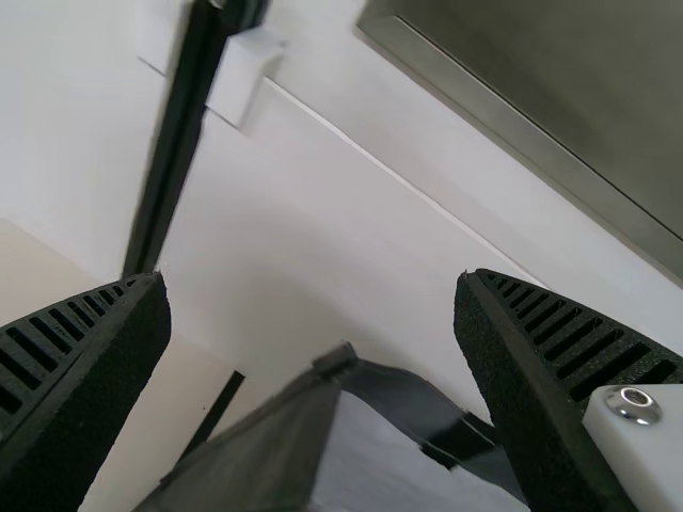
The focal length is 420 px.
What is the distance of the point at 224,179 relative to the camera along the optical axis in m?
0.394

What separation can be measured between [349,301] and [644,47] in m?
0.344

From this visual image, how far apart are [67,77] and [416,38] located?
33.1 centimetres

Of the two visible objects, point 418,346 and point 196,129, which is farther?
point 418,346

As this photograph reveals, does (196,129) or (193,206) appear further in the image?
(193,206)

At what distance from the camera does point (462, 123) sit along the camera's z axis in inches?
17.67

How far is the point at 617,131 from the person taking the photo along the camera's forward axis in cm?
39.3

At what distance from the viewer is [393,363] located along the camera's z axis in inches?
18.72

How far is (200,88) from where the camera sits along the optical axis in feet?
1.120

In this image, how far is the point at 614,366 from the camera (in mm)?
73

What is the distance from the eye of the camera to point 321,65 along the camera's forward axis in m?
0.460

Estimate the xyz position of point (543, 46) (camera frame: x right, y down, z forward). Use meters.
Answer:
(0.180, -0.187, 0.371)

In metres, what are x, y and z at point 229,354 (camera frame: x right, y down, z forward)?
(-0.155, 0.137, 0.577)

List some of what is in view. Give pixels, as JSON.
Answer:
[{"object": "bag", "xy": [261, 453]}]

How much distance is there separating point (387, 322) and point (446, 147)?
0.207 metres

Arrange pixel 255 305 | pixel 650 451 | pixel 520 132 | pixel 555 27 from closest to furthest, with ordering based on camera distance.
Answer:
pixel 650 451, pixel 555 27, pixel 520 132, pixel 255 305

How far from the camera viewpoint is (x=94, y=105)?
39.3 centimetres

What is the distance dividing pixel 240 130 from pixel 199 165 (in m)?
0.066
